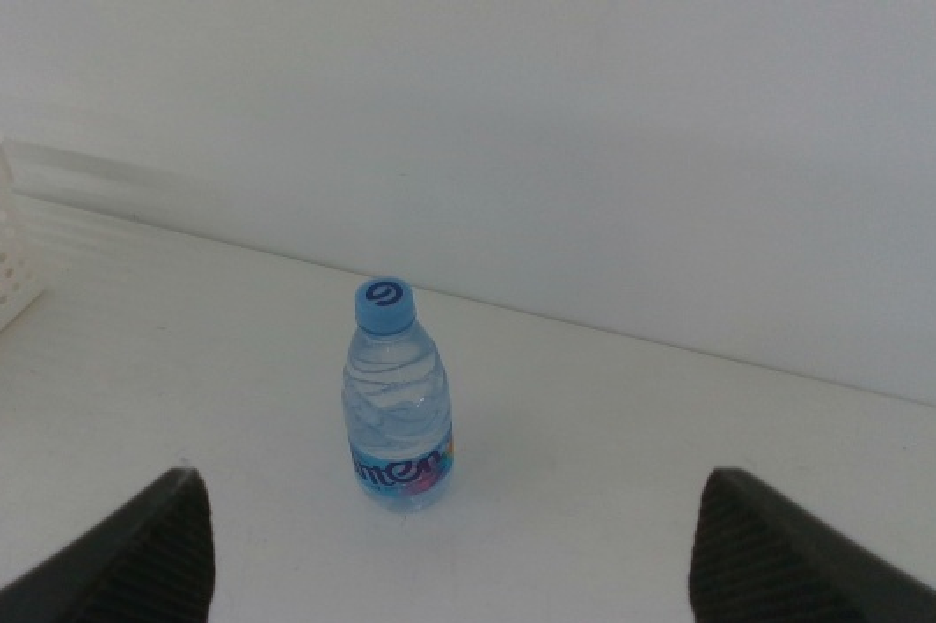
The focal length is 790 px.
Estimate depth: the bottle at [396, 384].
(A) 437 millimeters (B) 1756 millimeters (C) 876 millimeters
(A)
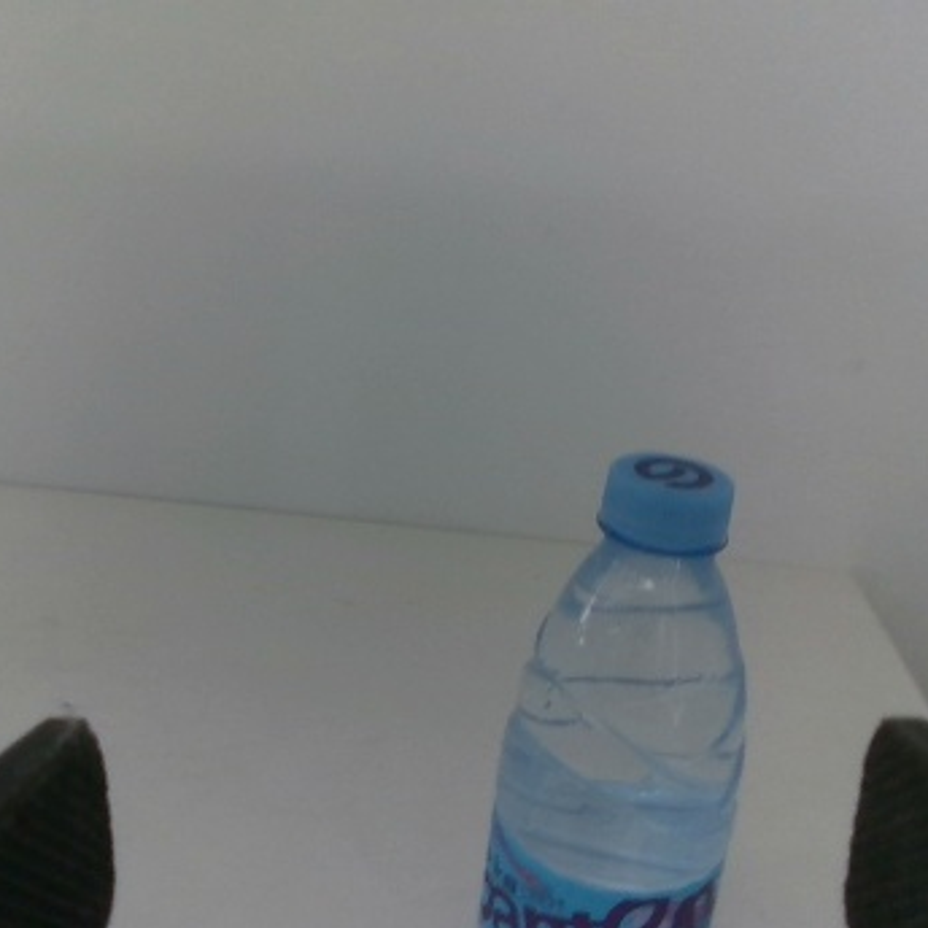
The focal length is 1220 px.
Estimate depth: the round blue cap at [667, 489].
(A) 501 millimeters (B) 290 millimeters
(B)
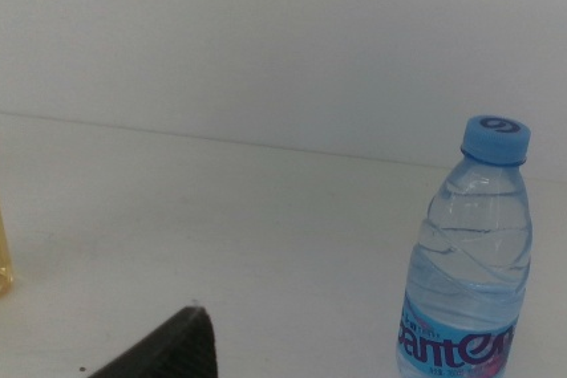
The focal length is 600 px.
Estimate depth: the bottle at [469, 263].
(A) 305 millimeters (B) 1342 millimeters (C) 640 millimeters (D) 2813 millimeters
(A)
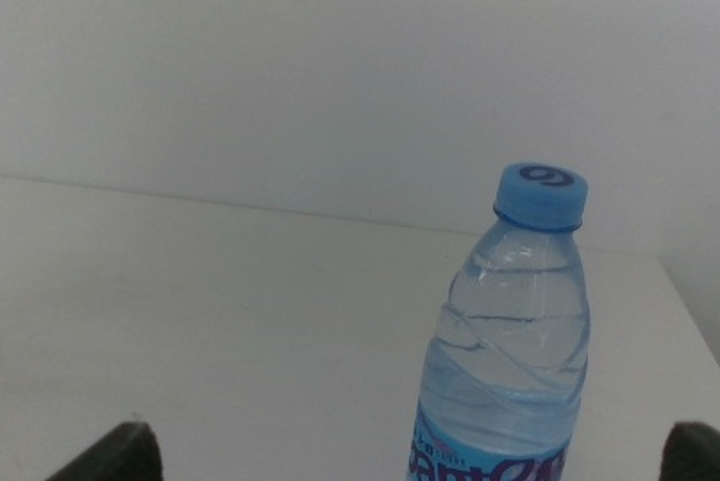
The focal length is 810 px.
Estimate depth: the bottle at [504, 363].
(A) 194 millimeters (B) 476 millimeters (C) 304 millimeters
(C)
